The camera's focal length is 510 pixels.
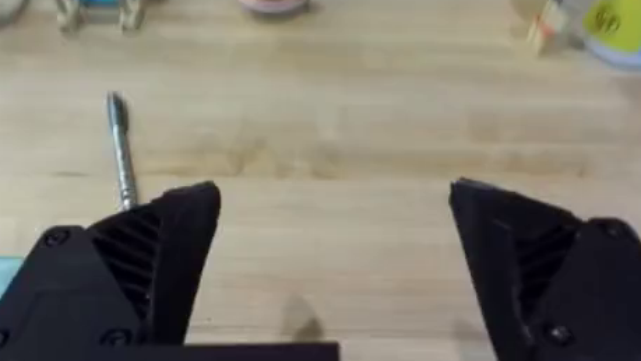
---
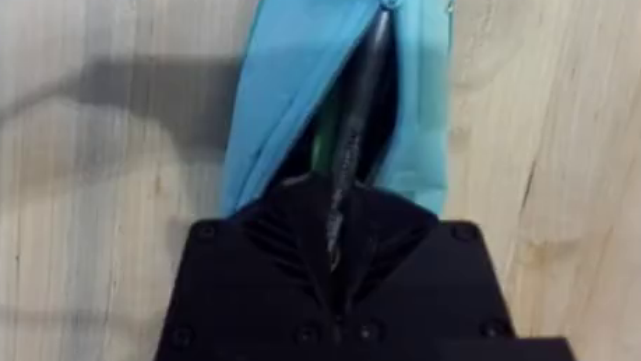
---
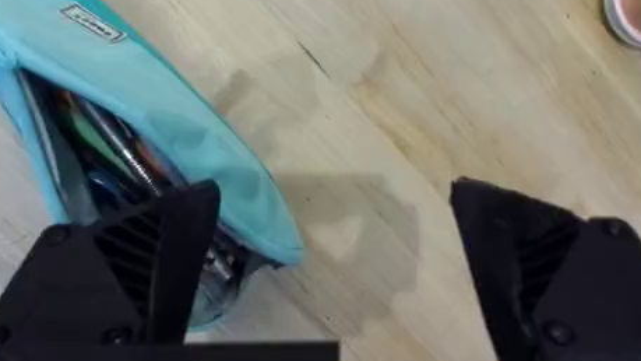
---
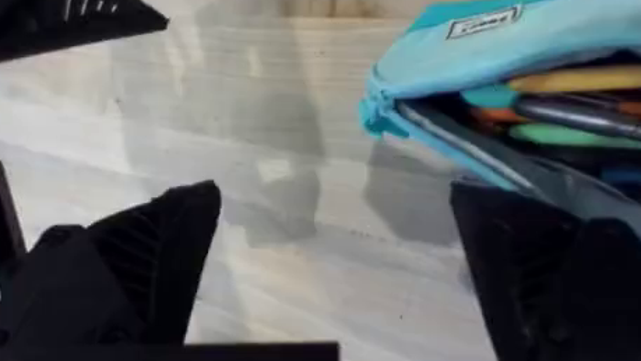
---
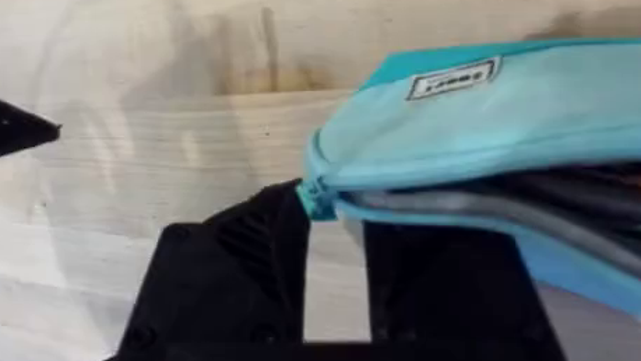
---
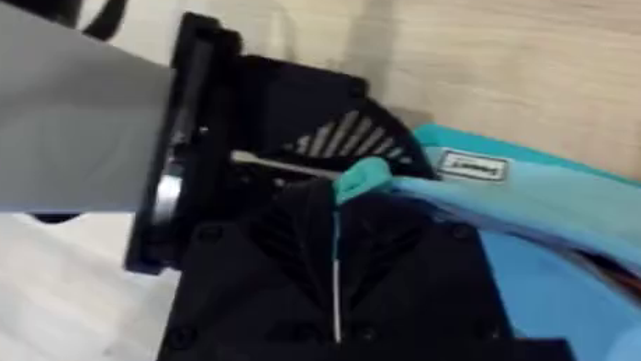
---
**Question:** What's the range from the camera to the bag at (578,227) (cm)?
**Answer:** 21.2

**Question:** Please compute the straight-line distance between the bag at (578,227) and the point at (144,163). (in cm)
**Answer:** 17.5

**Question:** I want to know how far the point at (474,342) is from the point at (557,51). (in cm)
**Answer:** 23.1

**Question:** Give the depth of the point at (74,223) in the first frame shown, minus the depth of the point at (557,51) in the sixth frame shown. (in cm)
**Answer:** 15.3

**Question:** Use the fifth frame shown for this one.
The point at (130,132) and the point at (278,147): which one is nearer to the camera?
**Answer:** point at (278,147)

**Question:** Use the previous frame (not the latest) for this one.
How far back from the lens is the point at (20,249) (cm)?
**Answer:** 41.6

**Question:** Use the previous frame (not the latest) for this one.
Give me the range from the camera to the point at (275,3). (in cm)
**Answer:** 27.1

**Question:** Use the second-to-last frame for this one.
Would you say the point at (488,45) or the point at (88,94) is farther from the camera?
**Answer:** point at (88,94)

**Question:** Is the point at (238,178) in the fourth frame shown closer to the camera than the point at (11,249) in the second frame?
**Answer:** No.

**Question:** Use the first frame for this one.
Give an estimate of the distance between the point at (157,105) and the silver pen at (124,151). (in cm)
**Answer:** 6.3

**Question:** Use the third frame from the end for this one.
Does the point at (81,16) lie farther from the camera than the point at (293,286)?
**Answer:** No.

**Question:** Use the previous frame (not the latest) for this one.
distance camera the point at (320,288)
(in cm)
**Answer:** 28.0

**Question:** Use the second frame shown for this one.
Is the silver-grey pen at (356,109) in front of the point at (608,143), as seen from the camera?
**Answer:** Yes.

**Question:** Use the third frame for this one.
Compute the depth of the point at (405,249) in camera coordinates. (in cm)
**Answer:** 39.2

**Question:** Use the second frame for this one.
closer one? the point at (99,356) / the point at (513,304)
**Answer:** point at (99,356)

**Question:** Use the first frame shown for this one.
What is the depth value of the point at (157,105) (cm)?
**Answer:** 50.4

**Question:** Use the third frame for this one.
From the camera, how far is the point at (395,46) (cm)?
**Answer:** 38.8

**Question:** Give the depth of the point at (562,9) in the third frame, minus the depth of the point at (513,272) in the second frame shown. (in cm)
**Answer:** 10.6

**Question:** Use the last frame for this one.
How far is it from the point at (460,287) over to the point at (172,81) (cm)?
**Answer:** 12.4

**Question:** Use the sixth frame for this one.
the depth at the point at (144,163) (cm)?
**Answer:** 18.4

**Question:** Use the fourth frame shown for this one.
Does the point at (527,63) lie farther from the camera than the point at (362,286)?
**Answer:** No.

